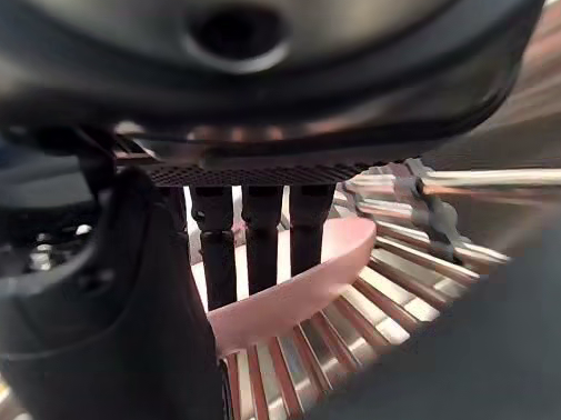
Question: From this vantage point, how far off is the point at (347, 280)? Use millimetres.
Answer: Approx. 122 mm

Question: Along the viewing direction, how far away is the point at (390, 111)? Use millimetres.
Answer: Approx. 58 mm

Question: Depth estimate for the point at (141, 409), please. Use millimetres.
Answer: Approx. 57 mm

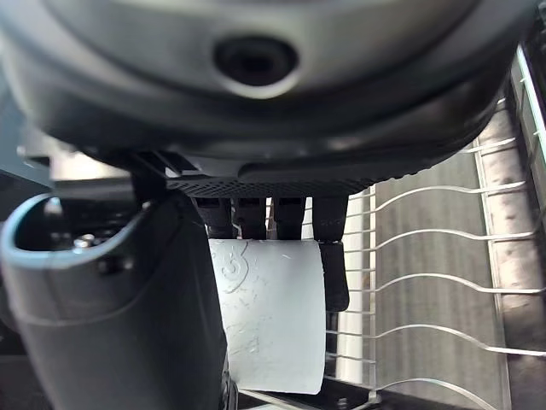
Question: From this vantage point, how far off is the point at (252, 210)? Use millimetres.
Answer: Approx. 123 mm

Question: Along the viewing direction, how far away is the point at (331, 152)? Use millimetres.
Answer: Approx. 62 mm

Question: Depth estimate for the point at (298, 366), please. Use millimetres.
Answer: Approx. 108 mm

